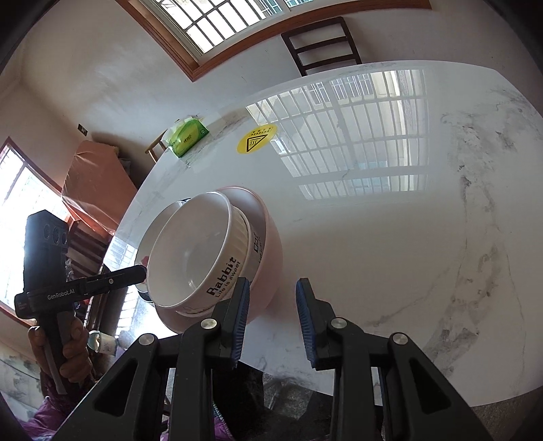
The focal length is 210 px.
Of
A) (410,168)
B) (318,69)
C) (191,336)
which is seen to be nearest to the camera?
(191,336)

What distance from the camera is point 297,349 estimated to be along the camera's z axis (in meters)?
0.17

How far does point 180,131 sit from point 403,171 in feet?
2.09

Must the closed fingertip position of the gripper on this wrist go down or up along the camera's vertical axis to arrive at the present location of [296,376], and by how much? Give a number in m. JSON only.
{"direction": "down", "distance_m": 0.100}

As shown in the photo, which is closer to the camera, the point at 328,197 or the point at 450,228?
the point at 450,228

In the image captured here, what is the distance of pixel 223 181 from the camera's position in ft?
1.26

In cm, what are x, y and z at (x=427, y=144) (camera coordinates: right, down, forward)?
(21.0, -11.5, 20.3)

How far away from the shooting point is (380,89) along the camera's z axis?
1.015 feet

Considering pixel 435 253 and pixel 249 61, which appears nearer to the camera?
pixel 435 253

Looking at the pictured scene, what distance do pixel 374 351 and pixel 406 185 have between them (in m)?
0.20

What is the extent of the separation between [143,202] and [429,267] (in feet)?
2.45

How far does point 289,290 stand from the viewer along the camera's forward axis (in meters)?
0.21

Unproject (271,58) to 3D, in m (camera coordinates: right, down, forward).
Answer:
(0.002, -0.975, 0.886)

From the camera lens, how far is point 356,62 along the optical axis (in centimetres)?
75.0

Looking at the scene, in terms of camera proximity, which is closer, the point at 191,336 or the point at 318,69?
the point at 191,336

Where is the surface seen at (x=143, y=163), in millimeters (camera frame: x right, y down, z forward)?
(-1532, -804, 2076)

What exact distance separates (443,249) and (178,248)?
267 millimetres

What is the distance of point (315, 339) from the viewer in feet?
0.24

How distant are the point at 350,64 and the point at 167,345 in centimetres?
126.6

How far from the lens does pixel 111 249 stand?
602mm

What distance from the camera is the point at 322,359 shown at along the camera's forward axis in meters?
0.06

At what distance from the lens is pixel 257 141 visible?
40.2cm

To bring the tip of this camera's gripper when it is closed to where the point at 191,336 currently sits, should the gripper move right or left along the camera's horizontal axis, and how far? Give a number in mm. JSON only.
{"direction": "left", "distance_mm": 32}

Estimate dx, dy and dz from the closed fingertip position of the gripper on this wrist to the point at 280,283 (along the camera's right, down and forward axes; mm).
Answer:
(10, 21, 90)

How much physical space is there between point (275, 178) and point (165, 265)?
20.1 centimetres

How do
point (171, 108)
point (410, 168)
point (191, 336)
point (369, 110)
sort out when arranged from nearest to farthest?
point (191, 336)
point (410, 168)
point (369, 110)
point (171, 108)

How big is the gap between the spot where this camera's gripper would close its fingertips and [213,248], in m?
0.09
